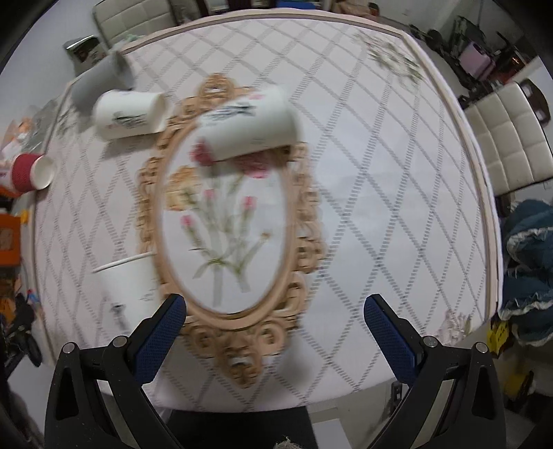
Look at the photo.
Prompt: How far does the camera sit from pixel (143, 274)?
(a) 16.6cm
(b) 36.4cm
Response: a

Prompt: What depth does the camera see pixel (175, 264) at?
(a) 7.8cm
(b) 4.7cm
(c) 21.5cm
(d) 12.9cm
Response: c

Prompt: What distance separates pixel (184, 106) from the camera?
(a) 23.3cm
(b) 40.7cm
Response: a

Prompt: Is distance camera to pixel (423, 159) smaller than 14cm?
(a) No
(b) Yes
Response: a

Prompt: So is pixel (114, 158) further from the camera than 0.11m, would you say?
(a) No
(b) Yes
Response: b

